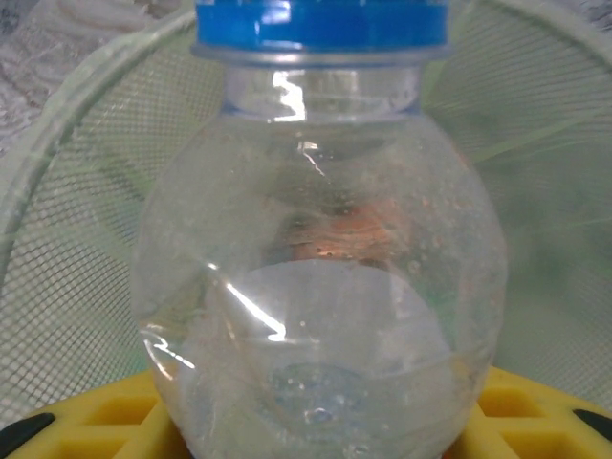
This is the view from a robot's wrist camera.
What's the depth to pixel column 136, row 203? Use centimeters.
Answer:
It's about 18.7 cm away.
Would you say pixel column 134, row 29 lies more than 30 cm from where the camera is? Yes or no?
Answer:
Yes.
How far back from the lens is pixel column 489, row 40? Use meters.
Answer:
Depth: 0.161 m.
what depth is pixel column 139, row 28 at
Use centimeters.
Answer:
50.4 cm, roughly.
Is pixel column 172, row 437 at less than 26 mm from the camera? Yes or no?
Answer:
No.
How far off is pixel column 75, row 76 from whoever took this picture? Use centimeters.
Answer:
About 14.1 cm.
